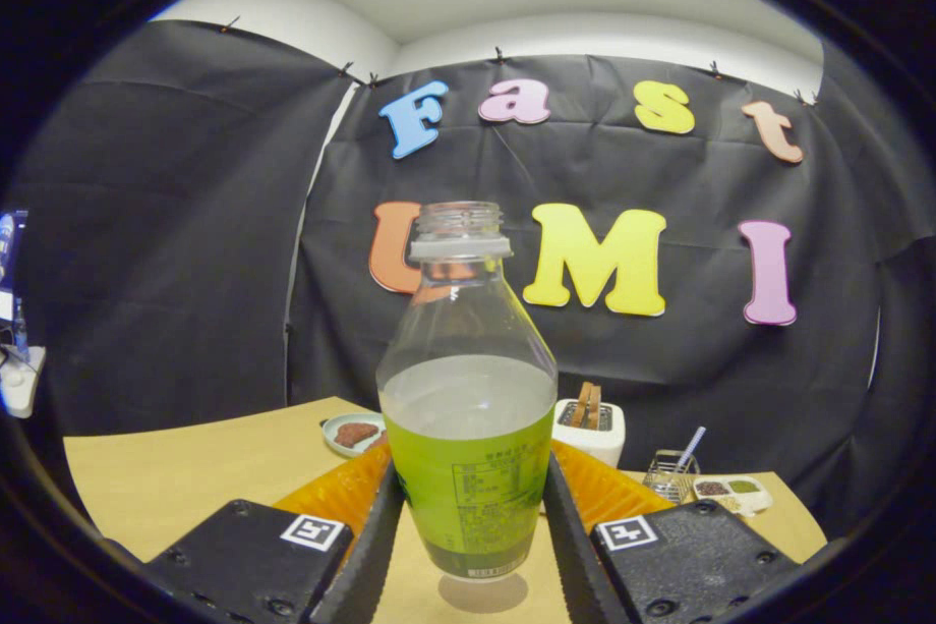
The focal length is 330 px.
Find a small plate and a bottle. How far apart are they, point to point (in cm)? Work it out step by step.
Small plate: at (370, 418), depth ~ 67.2 cm
Bottle: at (465, 370), depth ~ 9.6 cm
Gap in the image plane ~ 34.7 cm
Depth gap = 67.2 - 9.6 = 57.6 cm
Distance = sqrt(gap in the image plane**2 + depth gap**2) = sqrt(34.7**2 + 57.6**2) = 67.2 cm
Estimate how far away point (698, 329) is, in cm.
58.5
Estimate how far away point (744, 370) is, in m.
0.532
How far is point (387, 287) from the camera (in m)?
0.820
